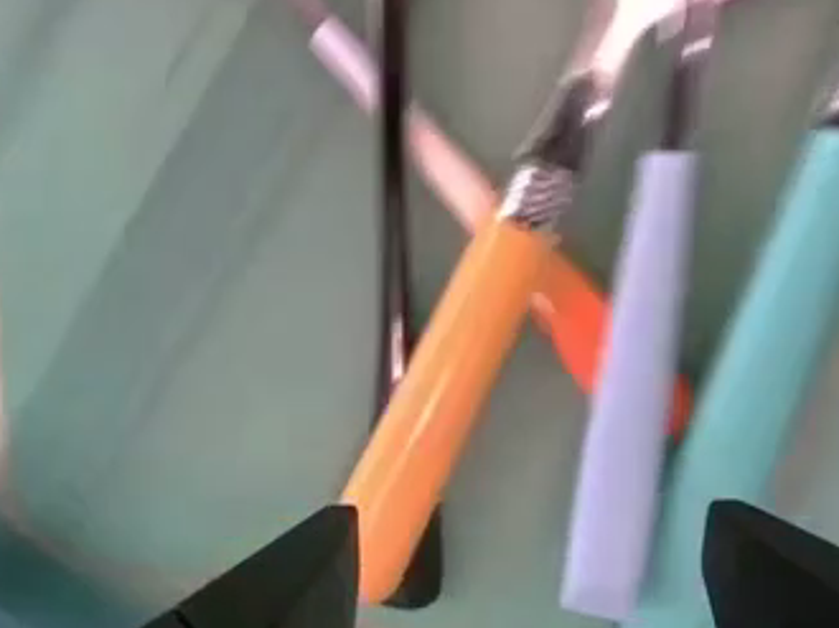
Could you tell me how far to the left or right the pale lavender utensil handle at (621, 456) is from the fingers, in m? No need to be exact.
Right by 0.02 m.
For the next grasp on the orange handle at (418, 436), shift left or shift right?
Left.
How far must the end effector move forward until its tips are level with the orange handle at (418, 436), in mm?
42 mm.
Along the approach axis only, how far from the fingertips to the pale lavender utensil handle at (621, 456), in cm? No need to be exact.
4 cm.
